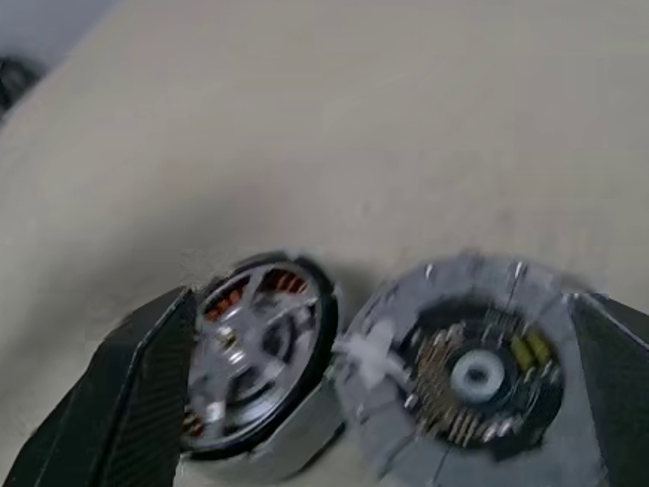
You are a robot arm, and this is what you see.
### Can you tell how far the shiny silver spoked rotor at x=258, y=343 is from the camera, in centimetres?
approximately 20.2 centimetres

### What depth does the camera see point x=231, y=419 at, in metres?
approximately 0.188 metres

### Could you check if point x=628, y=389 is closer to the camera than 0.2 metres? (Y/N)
Y

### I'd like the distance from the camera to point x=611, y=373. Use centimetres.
approximately 9.0 centimetres

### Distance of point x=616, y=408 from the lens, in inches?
approximately 3.5 inches

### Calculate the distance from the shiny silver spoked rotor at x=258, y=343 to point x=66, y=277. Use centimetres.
approximately 19.5 centimetres

